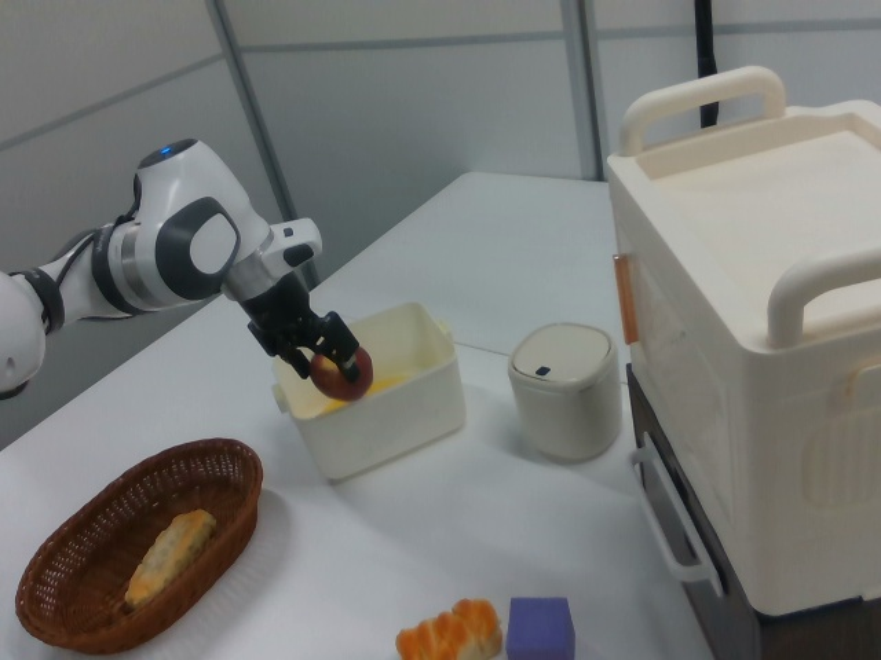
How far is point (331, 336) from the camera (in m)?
0.982
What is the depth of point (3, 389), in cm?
65.3
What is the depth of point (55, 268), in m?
0.836
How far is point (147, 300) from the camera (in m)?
0.847
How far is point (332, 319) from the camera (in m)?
0.986
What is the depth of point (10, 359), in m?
0.643
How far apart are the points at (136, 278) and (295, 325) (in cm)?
22.0
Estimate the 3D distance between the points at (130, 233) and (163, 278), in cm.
6.6
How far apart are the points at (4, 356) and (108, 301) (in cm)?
23.2
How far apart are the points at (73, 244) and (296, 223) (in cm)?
24.0
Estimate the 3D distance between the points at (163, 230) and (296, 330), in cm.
23.6
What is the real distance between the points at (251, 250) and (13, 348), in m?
0.322
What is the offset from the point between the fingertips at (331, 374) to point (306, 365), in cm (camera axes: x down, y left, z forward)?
-1.2, 3.5, 2.0
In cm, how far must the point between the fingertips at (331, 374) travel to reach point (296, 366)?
4.7
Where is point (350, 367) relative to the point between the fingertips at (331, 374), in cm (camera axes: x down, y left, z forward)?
-1.1, -3.0, -4.8
